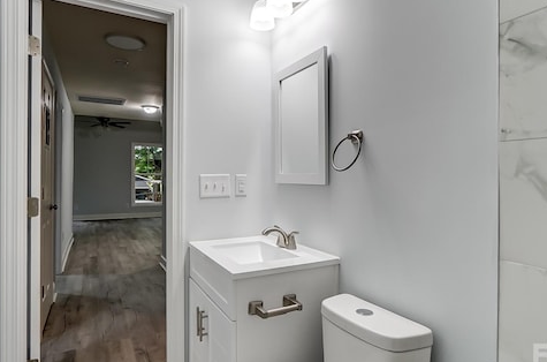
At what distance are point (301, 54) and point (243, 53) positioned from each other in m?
0.40

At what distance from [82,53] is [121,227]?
4.95 meters

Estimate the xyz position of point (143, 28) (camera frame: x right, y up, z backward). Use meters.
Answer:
(-1.09, 1.28, -2.96)

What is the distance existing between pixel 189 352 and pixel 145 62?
3.20 metres

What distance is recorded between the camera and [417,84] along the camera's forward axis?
1131mm

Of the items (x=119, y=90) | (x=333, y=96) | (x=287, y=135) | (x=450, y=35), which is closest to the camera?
(x=450, y=35)

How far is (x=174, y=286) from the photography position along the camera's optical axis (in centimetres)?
189

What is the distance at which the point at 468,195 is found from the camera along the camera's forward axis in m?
0.97

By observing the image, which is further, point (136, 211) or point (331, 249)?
point (136, 211)

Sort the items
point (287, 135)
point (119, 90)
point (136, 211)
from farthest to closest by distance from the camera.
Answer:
point (136, 211) → point (119, 90) → point (287, 135)

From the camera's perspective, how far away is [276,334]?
1394mm

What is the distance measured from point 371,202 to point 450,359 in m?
0.55

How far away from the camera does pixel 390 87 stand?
4.07 feet

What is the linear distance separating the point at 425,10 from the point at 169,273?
5.41ft

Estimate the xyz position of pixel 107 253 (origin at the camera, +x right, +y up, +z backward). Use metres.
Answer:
(-2.49, -1.07, -5.45)

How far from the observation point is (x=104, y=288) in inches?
149

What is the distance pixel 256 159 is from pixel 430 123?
1.15 metres

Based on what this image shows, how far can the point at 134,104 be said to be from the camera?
6.45 meters

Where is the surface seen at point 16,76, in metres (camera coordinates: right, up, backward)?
(-1.12, 0.46, -1.56)

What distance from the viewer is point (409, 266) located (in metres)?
1.17

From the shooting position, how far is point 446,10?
3.38ft

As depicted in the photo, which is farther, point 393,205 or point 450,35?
point 393,205

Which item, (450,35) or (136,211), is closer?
(450,35)
